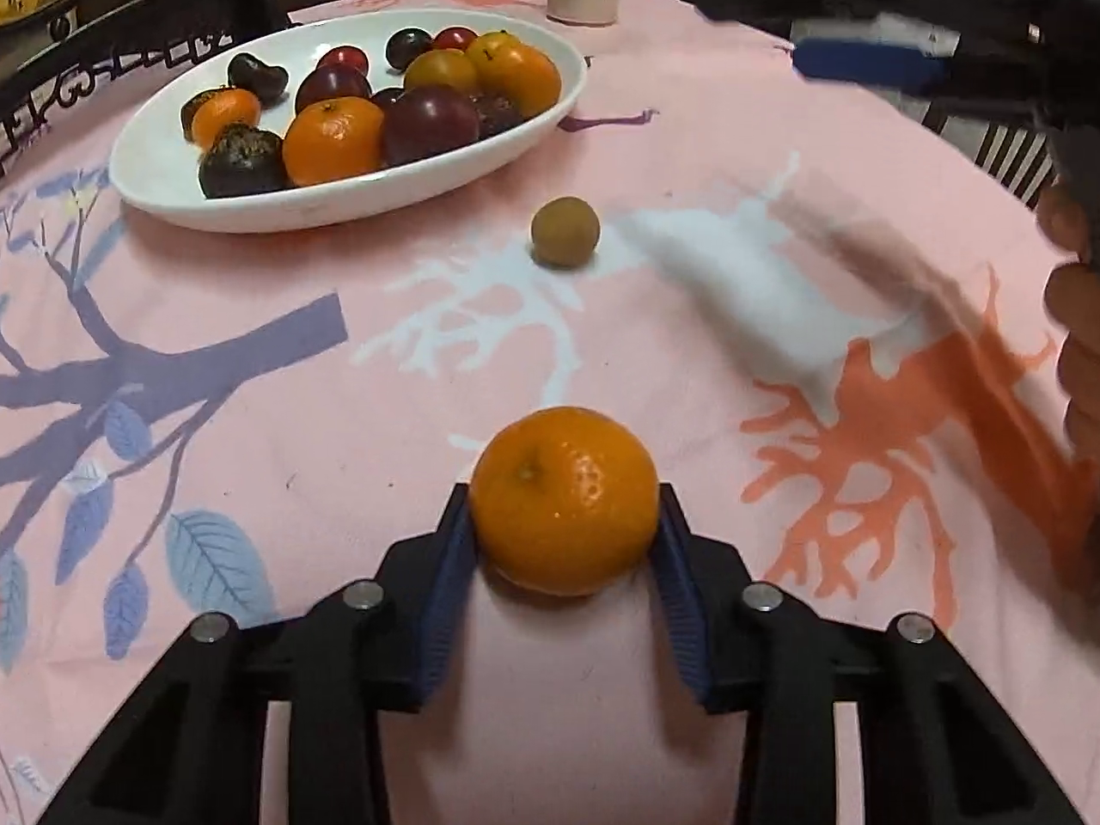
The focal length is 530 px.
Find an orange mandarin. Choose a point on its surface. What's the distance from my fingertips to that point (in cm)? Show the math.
Where the fingertips would meet: at (559, 499), depth ≈ 13.1 cm
Orange mandarin: at (565, 500), depth ≈ 9.7 cm
Ahead = object depth - fingertip depth = 9.7 - 13.1 = -3.4 cm
Right of the fingertips ≈ 0.1 cm
Down from the fingertips ≈ -0.9 cm
Distance = √(ahead² + right² + down²) = √((-3.4)² + 0.1² + (-0.9)²) = 3.5 cm
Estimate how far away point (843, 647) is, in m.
0.07
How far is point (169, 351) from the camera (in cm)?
14.8
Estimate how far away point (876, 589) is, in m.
0.11
